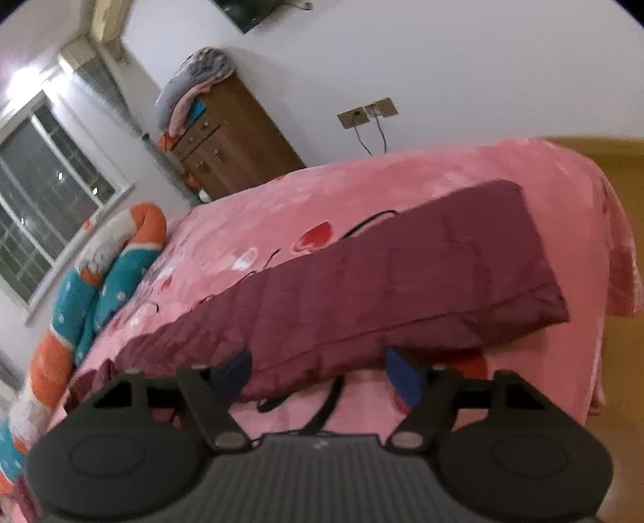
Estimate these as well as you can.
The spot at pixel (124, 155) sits 67.9 in from the camera.
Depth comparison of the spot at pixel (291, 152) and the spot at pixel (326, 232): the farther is the spot at pixel (291, 152).
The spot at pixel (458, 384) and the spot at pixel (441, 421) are 0.8 in apart.
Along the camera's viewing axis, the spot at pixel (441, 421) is 2.4 in out.
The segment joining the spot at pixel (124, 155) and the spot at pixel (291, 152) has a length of 51.8 in.
